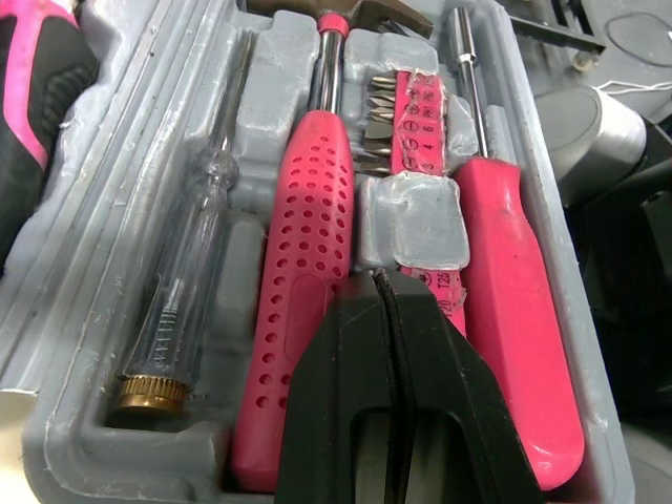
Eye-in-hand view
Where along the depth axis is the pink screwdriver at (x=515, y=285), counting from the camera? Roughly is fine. 10 cm
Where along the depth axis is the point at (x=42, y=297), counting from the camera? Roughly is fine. 8 cm
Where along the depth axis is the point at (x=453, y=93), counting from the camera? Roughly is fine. 16 cm
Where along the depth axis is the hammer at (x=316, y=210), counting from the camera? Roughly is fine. 10 cm
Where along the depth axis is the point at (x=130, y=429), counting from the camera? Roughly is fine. 8 cm
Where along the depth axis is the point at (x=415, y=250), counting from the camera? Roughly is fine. 11 cm
